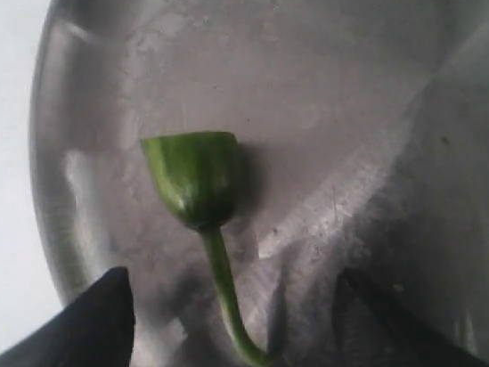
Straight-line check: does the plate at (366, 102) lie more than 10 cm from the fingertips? No
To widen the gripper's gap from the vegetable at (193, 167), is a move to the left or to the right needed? right
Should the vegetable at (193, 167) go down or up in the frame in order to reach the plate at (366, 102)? up
